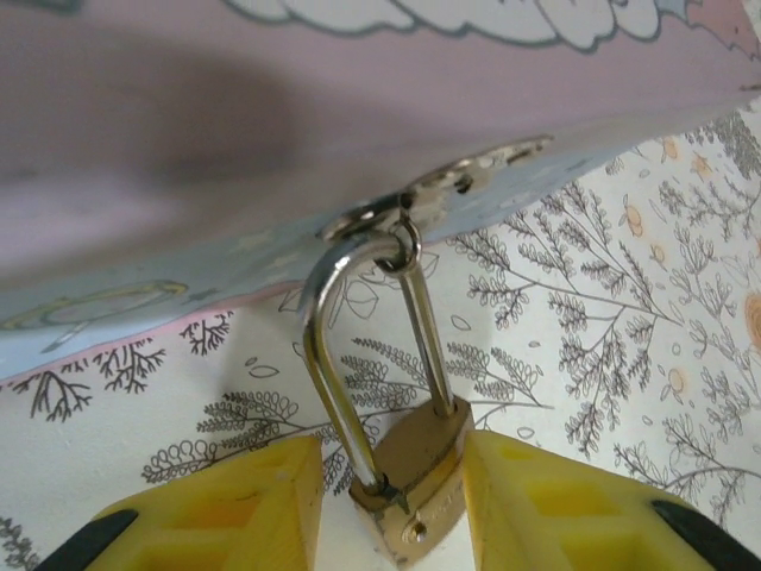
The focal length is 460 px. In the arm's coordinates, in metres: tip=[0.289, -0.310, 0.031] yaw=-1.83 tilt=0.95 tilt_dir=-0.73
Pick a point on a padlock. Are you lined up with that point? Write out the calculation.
Padlock: pixel (419, 482)
Spot straight below the gripper: (393, 455)
Gap right in the image ~ 0.003 m
Gap up in the image ~ -0.004 m
Image right, in the arm's axes = (cos(yaw), sin(yaw)) = (cos(-1.83), sin(-1.83)) = (-0.256, -0.967)
Image up, in the arm's axes = (-sin(yaw), cos(yaw)) = (0.967, -0.256)
Move = gap right * image right + gap up * image up = 0.003 * (-0.256, -0.967) + (-0.004) * (0.967, -0.256) = (-0.005, -0.002) m
Target = tip + move = (0.289, -0.310) + (-0.005, -0.002) = (0.284, -0.312) m
Length of the move = sqrt((-0.005)**2 + (-0.002)**2) = 0.005 m
Lined up (within 0.02 m)? 0.005 < 0.02, so yes
